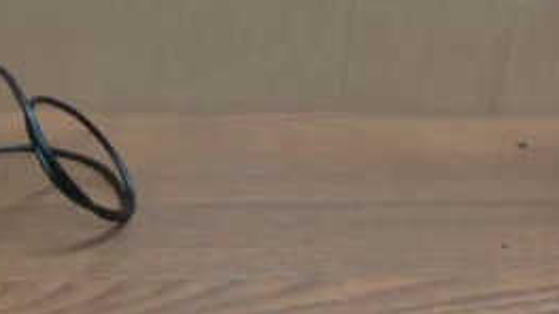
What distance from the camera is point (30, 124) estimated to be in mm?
405

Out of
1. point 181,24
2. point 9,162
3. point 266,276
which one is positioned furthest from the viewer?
point 181,24

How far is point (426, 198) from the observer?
1.666 feet

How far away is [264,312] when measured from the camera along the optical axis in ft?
1.243

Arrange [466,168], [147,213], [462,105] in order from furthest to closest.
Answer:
[462,105] > [466,168] > [147,213]

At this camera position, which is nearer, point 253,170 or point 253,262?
point 253,262

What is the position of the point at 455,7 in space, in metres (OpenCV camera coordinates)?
(0.152, -0.129, 0.622)

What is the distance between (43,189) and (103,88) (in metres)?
0.152

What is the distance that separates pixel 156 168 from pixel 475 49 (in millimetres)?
312

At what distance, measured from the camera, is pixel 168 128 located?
1.934 ft

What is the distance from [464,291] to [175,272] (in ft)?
0.561

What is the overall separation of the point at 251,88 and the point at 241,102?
0.055ft

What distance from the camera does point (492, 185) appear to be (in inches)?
20.94

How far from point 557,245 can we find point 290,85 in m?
0.271

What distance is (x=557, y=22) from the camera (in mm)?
641

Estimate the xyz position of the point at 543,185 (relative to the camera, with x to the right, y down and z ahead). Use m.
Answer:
(0.199, 0.023, 0.537)

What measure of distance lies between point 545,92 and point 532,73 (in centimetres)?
2.4

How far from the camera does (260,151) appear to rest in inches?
21.99

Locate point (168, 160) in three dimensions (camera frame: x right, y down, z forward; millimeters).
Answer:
(-87, 3, 536)

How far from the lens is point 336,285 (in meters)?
0.406

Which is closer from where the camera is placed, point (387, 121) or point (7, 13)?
point (7, 13)

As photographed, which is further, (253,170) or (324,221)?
(253,170)

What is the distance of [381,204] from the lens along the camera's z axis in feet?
1.630
